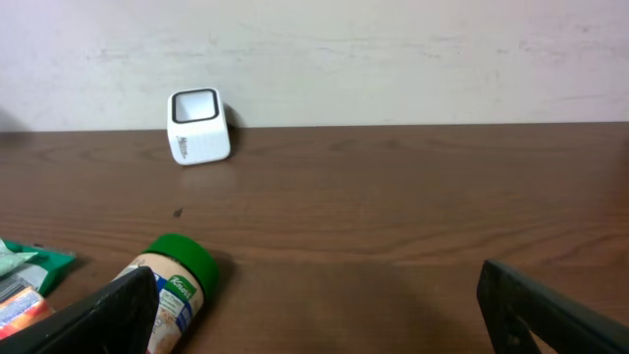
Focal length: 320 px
Q: What's the camera depth reading for point (236,51)?
a. 30.3 cm b. 54.4 cm c. 16.9 cm
A: b.
Q: Using depth, how far is point (425,266) from point (604,42)?
a. 10.5 cm b. 49.9 cm c. 22.9 cm
A: b.
Q: Tell me whether point (425,266) is closer to the camera than point (562,93).
a. No b. Yes
A: b.
Q: How far does the camera sit from point (330,170)?
a. 6.0 cm b. 23.5 cm c. 11.9 cm d. 46.6 cm
A: d.
Q: is point (297,286) nearer to camera compared to point (604,42)
a. Yes b. No
A: a.
Q: How far into the scene is point (188,44), counting from the camera?
a. 54.4 cm b. 27.4 cm
A: a.
